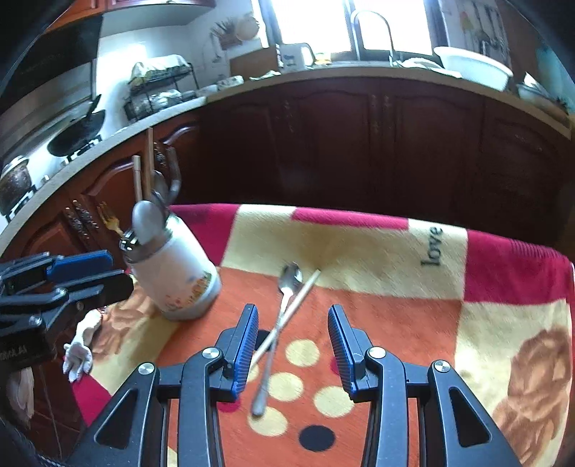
### distance camera the spot at pixel (x=184, y=238)
Tell me briefly.
It's 241 mm away.

### The spot at pixel (x=355, y=88) is it farther from camera than the spot at pixel (x=344, y=291)? Return a boolean.
True

### For this image, is the spot at pixel (x=234, y=257) less than 700 mm away from the camera? Return a boolean.
True

### Estimate how far the spot at pixel (x=369, y=112) lies from the spot at pixel (x=355, y=88) in the physical scene. Tell me briefly.
About 107 mm, straight-line.

### Tell me if the spot at pixel (x=151, y=295) is farther away than the spot at pixel (x=369, y=112). Return a boolean.
False

